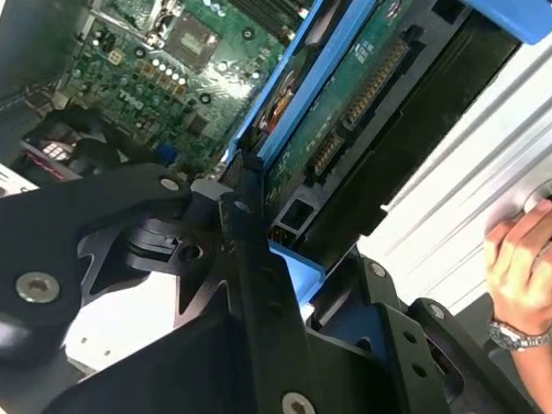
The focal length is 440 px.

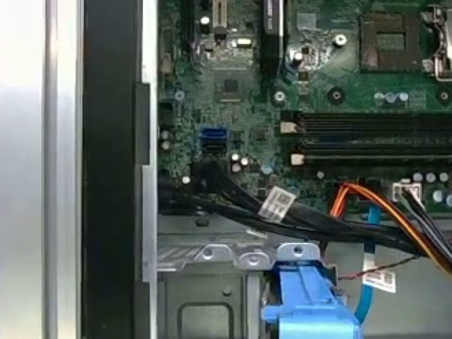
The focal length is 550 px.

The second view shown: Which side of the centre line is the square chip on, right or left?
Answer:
Right
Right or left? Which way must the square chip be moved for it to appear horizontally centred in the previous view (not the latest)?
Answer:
Right
